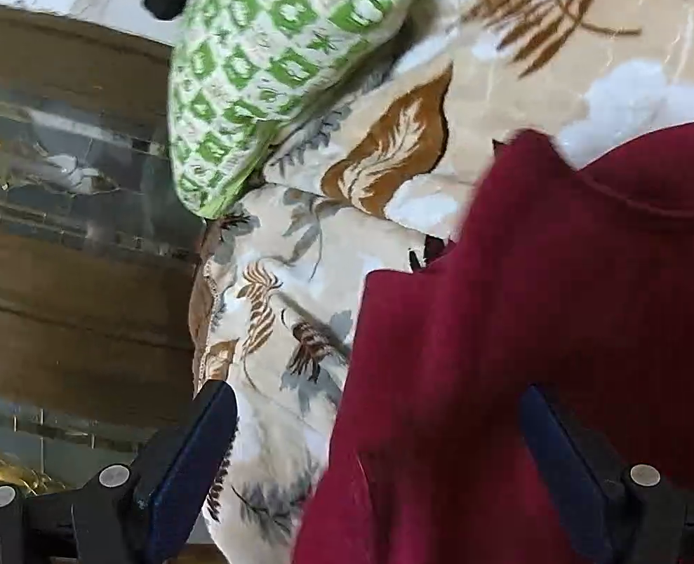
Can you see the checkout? No
